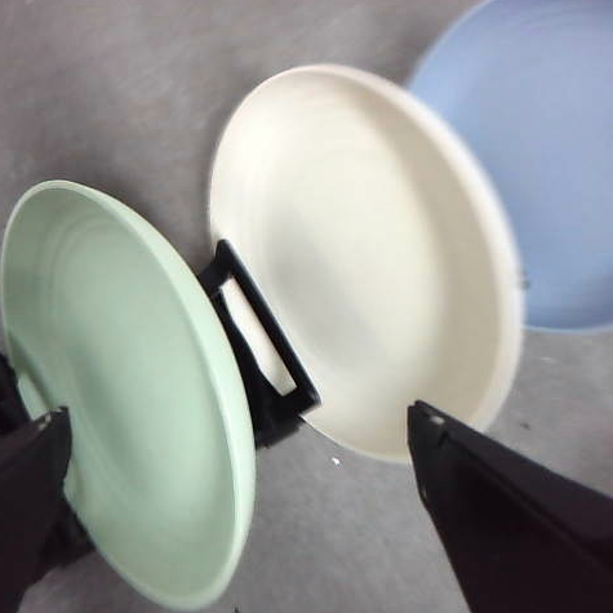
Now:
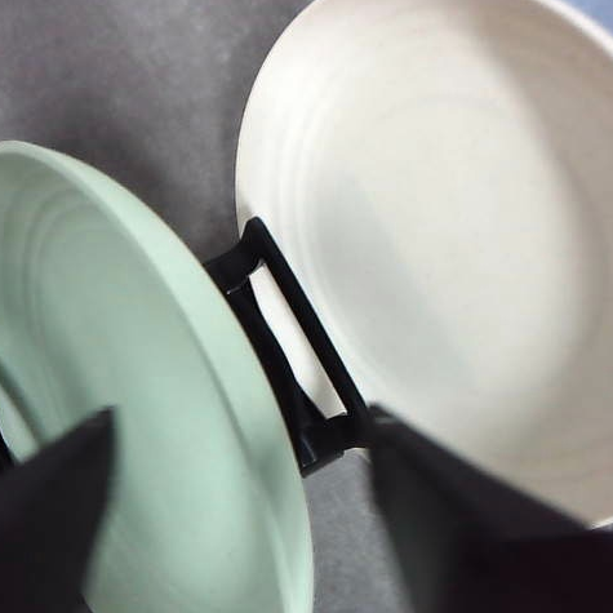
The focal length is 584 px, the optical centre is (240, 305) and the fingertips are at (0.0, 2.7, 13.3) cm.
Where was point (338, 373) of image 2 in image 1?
[291, 359]
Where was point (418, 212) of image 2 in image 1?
[341, 234]
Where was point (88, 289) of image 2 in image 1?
[102, 289]
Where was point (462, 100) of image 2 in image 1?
[363, 154]
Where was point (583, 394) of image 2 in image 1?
[453, 357]
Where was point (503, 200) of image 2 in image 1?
[394, 223]
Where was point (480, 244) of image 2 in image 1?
[382, 256]
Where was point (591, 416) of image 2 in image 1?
[458, 372]
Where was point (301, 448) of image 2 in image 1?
[264, 421]
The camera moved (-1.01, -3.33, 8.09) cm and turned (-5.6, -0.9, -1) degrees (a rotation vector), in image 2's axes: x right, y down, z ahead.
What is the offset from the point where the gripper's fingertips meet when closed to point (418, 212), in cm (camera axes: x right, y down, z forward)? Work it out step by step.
Same point in image 1: (341, 234)
Lens distortion: small
Corrected for the turn = (341, 234) rotated by (5.6, 0.9, 1) degrees = (354, 177)
Disparity in x = 354 - 418 = -64 px
Pixels from centre = 354 - 240 = 114 px
Depth = (focal length × move right - pixels from centre × move ahead) / disparity = (584 × (-1.01) - 114 × 8.09) / (-64) = (-589.84 - 922.26) / (-64) = -1512.1 / (-64) = 23.6 cm
Right of the camera = (x - centre x) × depth / focal length = (418 - 240) × 23.6 / 584 = 7.2 cm
Down from the camera = (y - centre y) × depth / focal length = (212 - 305) × 23.6 / 584 = -3.8 cm
From the fingertips = (right, down, depth) - fingertips = (7.2, -3.8, 23.6) - (0.0, 2.7, 13.3) = (7.2, -6.5, 10.3) cm
If I closed now, would that point be between the fingertips? no
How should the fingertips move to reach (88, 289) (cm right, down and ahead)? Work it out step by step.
Same point in image 1: (102, 289)
Lens distortion: small
Corrected for the turn = (102, 289) rotated by (5.6, 0.9, 1) degrees = (111, 229)
Disparity in y = 229 - 289 = -60 px
Pixels from centre = 229 - 305 = -76 px
Depth = (focal length × move down - pixels from centre × move ahead) / disparity = (584 × (-3.33) - (-76) × 8.09) / (-60) = (-1944.72 - (-614.84)) / (-60) = -1329.88 / (-60) = 22.2 cm
Right of the camera = (x - centre x) × depth / focal length = (88 - 240) × 22.2 / 584 = -5.8 cm
Down from the camera = (y - centre y) × depth / focal length = (289 - 305) × 22.2 / 584 = -0.6 cm
From the fingertips = (right, down, depth) - fingertips = (-5.8, -0.6, 22.2) - (0.0, 2.7, 13.3) = (-5.8, -3.3, 8.9) cm
If I closed now, would that point be between the fingertips? no
